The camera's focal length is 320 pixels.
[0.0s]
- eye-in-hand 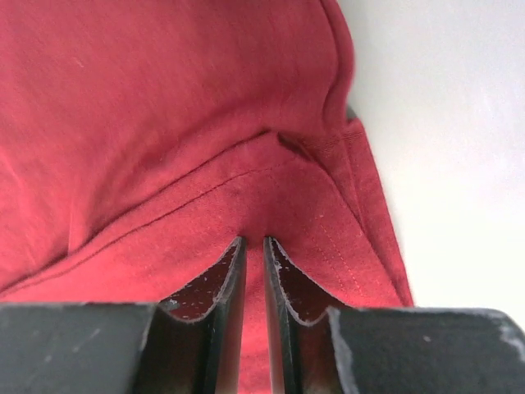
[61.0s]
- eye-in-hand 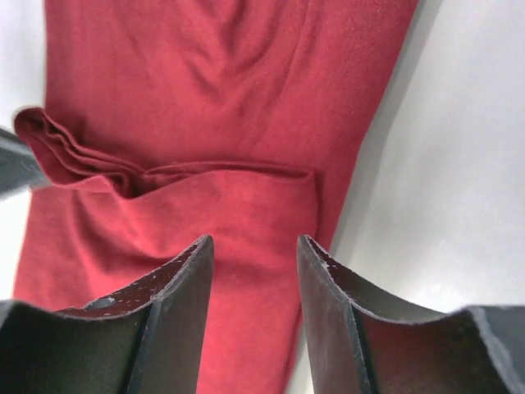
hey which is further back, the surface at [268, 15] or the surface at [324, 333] surface at [268, 15]
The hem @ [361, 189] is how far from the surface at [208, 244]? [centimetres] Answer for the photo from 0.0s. 7.7
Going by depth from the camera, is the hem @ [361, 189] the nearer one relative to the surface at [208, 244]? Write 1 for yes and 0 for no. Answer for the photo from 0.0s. 1
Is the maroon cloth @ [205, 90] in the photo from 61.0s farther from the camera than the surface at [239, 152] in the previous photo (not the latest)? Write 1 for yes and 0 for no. 1
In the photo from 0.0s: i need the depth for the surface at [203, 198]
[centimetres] 14.6
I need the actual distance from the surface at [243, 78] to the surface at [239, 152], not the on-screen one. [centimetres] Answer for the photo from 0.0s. 2.9
